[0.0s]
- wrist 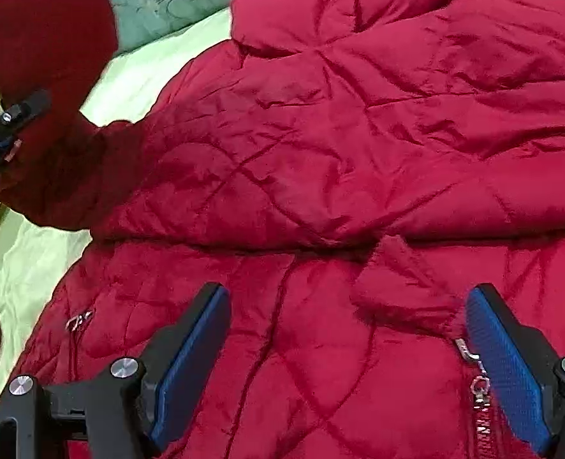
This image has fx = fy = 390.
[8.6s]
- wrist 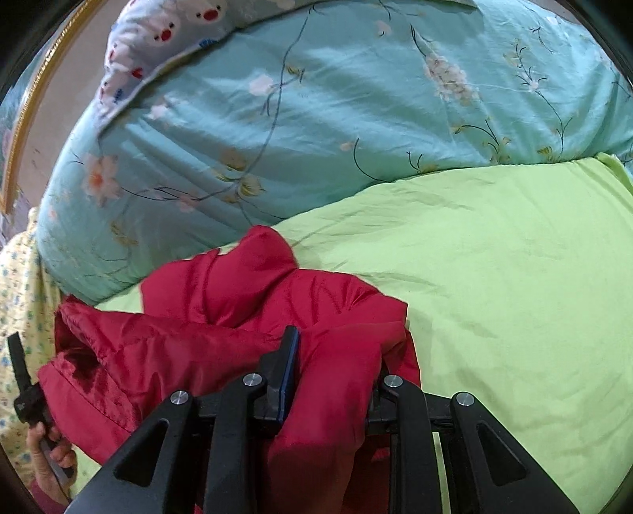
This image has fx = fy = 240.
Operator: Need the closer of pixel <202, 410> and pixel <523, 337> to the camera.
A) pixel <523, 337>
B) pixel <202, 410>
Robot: B
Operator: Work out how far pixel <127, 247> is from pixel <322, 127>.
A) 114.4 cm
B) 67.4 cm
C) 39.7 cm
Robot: C
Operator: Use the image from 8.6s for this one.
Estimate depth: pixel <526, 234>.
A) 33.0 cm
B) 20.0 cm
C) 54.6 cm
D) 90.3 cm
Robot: B
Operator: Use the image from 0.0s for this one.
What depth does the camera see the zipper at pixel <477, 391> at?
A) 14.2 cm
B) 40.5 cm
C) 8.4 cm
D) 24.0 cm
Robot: A
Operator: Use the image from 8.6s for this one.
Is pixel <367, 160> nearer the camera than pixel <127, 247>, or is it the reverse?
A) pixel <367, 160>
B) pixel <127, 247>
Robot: A
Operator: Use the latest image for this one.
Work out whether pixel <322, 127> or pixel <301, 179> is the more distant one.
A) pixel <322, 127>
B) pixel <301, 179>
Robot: B
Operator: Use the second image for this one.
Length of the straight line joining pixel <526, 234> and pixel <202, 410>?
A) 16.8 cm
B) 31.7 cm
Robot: B
